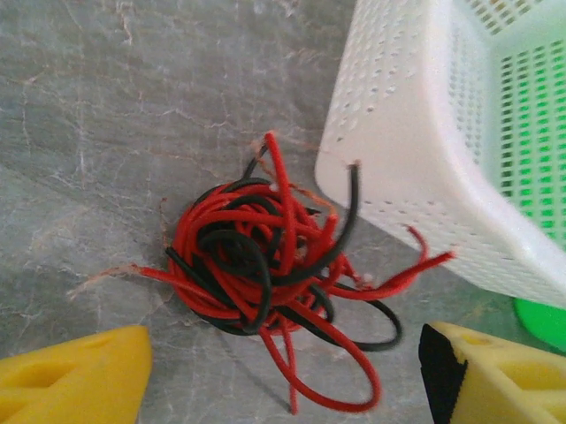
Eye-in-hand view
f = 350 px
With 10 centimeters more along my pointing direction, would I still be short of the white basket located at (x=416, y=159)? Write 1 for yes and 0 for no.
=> 0
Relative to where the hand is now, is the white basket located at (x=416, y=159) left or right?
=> right
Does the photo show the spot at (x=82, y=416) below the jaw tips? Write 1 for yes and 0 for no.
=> 1
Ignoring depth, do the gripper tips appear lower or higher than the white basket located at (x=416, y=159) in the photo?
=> lower
